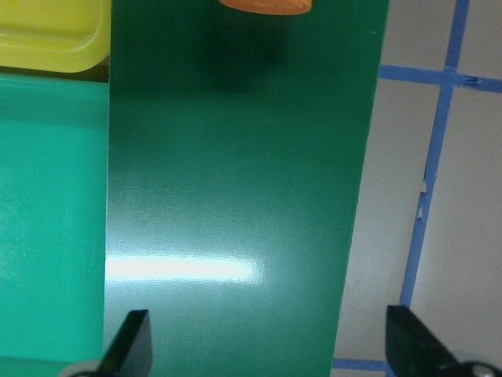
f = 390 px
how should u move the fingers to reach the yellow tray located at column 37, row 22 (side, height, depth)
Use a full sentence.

152 millimetres left, 152 millimetres up and 128 millimetres forward to get there.

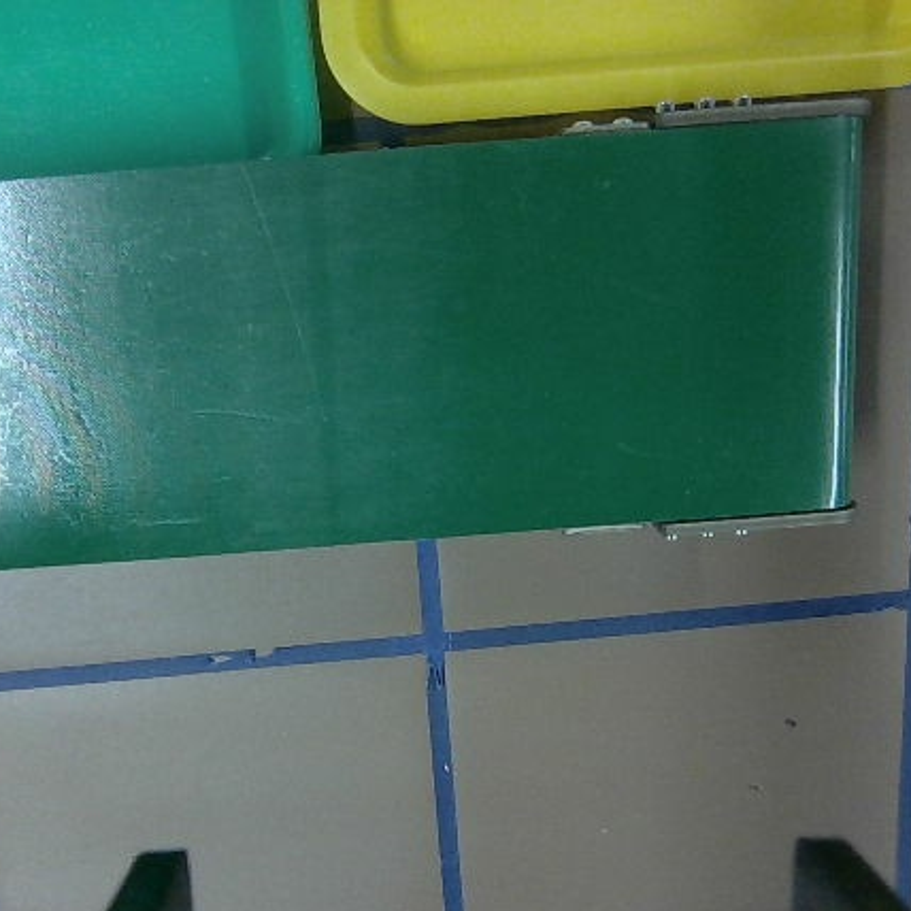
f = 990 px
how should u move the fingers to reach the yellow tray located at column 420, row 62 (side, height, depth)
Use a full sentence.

10 millimetres left, 216 millimetres up and 282 millimetres forward to get there.

